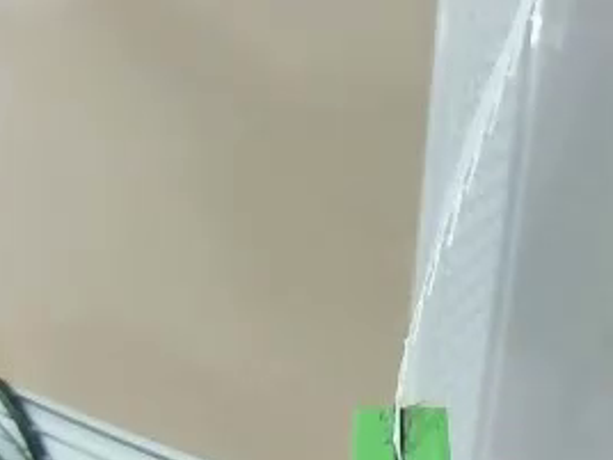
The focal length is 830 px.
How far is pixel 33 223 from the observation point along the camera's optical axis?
462 millimetres

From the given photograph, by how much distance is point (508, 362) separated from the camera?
1.118 feet

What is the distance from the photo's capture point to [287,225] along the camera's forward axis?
0.378m

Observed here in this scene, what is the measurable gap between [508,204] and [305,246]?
9.9 centimetres

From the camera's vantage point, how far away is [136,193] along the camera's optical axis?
0.418 meters

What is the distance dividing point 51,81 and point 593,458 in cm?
32.8

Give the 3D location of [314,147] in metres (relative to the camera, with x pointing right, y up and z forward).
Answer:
(0.003, 0.036, 0.360)

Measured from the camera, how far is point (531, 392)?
0.340 meters

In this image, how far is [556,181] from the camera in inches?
12.21

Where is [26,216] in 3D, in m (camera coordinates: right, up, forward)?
(-0.162, 0.008, 0.463)

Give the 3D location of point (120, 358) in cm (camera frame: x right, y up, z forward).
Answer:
(-10.5, -7.1, 45.5)

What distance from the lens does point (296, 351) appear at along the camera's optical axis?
0.395 m

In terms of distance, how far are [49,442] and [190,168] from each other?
1.481 feet

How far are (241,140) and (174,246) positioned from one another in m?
0.070

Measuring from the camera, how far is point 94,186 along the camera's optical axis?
0.430 metres

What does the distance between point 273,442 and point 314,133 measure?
6.41 inches

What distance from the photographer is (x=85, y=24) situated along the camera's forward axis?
15.98 inches

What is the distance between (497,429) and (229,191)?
6.44 inches
